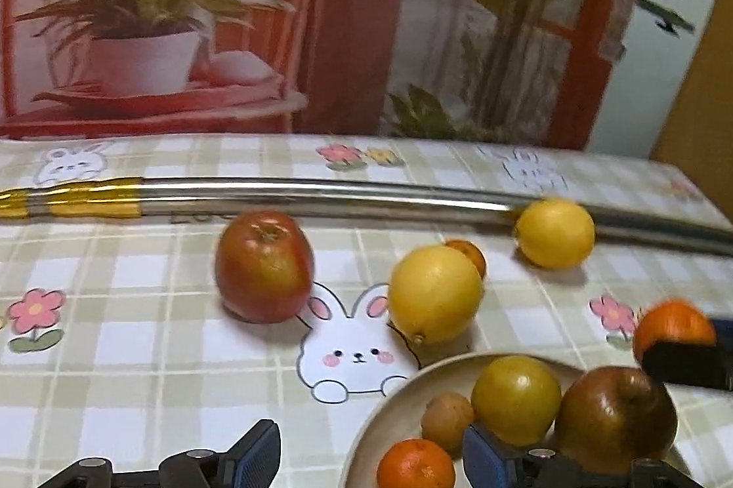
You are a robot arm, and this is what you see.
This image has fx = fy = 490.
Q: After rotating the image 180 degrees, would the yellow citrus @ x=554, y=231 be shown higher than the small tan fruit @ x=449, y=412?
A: no
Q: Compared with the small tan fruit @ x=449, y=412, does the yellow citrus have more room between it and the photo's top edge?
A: no
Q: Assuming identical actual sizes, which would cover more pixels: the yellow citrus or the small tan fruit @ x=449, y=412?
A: the small tan fruit
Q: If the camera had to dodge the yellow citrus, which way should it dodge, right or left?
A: left
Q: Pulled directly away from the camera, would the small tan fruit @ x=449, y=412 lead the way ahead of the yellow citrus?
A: no
